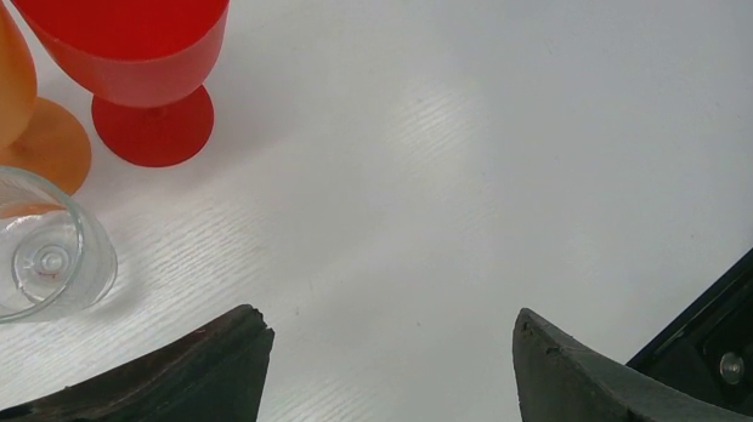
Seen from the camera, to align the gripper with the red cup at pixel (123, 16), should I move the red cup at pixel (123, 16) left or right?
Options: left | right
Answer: right
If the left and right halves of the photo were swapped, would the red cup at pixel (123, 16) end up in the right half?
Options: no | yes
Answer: yes
